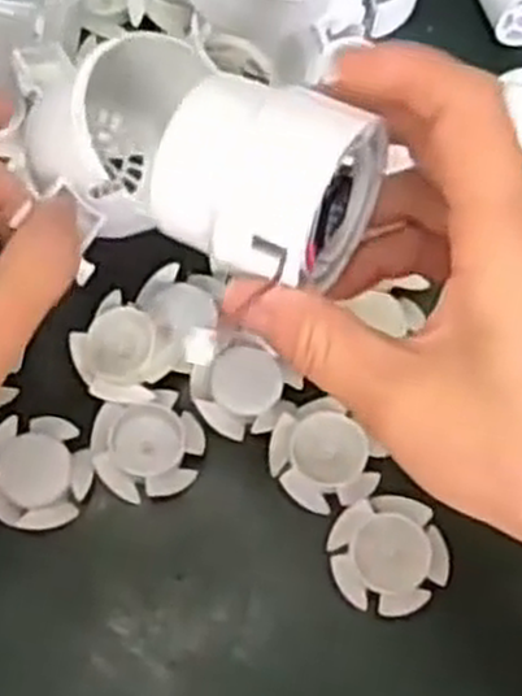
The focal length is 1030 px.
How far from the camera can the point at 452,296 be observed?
0.252 m

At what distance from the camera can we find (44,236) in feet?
0.982

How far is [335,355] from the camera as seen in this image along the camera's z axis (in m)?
0.263

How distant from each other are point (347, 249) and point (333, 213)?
0.022 metres

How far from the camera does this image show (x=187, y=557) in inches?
14.78

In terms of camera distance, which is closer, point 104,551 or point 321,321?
point 321,321

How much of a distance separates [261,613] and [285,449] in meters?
0.059

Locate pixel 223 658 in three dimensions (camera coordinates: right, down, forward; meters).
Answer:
(-0.013, 0.110, 0.366)

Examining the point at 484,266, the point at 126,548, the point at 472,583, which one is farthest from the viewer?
the point at 472,583

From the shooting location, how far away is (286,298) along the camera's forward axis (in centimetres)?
26.7

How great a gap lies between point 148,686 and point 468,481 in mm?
164

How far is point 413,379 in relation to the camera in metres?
0.258

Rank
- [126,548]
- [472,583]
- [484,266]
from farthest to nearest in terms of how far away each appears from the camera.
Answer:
1. [472,583]
2. [126,548]
3. [484,266]

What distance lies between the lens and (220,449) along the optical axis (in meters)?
0.384

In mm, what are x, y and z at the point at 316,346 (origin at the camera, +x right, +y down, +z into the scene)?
(14, -1, 265)

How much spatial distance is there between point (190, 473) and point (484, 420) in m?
0.155

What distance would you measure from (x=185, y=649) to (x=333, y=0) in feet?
0.843

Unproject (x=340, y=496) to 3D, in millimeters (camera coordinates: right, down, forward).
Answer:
(29, 54, 374)

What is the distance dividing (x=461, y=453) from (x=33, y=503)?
6.89 inches

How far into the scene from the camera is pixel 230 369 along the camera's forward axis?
0.385 m

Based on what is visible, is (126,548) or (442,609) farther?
(442,609)

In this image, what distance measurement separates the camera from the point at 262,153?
0.859 ft

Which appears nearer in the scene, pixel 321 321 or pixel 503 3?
pixel 321 321
